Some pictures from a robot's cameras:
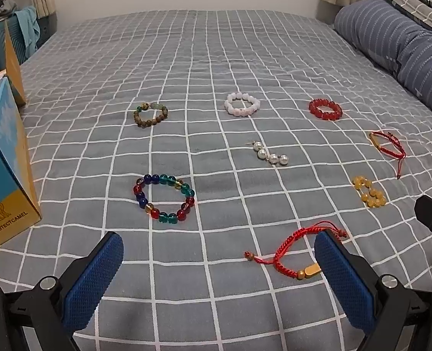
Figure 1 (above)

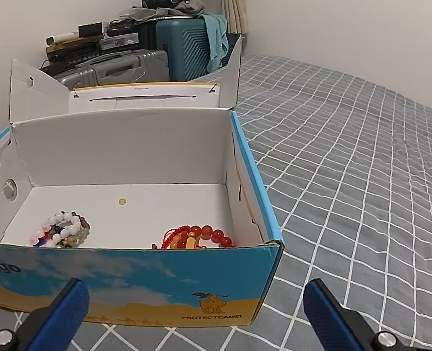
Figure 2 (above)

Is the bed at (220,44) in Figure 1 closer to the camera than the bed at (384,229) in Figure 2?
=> no
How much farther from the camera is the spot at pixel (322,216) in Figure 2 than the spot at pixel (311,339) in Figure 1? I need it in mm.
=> 208 mm
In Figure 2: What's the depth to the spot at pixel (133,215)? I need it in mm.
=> about 331 mm
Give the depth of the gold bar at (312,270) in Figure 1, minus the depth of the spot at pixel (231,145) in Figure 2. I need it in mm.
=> -146 mm
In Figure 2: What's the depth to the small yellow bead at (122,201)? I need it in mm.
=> about 350 mm
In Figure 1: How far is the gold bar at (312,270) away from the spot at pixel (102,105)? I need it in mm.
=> about 419 mm
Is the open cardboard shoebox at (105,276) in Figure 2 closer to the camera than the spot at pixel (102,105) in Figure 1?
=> yes
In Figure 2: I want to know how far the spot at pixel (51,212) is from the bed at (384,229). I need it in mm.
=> about 488 mm
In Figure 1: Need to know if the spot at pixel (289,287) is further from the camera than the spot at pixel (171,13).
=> no
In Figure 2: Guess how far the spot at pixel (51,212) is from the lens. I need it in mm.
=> about 327 mm
